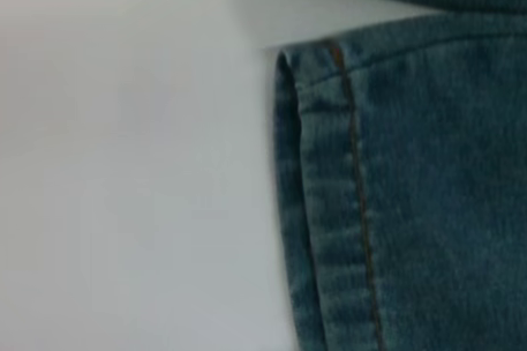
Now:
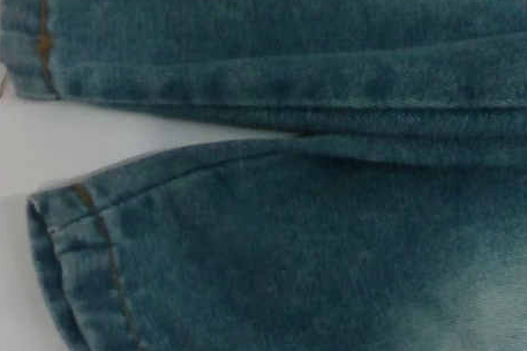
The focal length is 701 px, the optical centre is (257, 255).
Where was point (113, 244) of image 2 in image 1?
[356, 108]
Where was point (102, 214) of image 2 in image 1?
[350, 75]
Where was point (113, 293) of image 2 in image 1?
[348, 158]
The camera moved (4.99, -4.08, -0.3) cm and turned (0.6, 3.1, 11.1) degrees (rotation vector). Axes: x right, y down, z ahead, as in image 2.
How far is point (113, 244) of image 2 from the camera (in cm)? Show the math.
In image 1: (356, 108)
Lens distortion: small
Corrected for the turn = (356, 108) rotated by (-0.6, -3.1, -11.1) degrees = (288, 104)
Shift in x = 288 - 113 = 175 px
Pixels from centre = 288 - 257 = 31 px
Depth = (focal length * move right - pixels from centre * move ahead) / shift = (701 * 4.99 - 31 * (-0.3)) / 175 = (3497.99 - (-9.3)) / 175 = 3507.29 / 175 = 20.0 cm
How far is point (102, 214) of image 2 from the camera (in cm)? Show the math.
In image 1: (350, 75)
Lens distortion: small
Corrected for the turn = (350, 75) rotated by (-0.6, -3.1, -11.1) degrees = (276, 73)
Shift in x = 276 - 102 = 174 px
Pixels from centre = 276 - 257 = 19 px
Depth = (focal length * move right - pixels from centre * move ahead) / shift = (701 * 4.99 - 19 * (-0.3)) / 174 = (3497.99 - (-5.7)) / 174 = 3503.69 / 174 = 20.1 cm
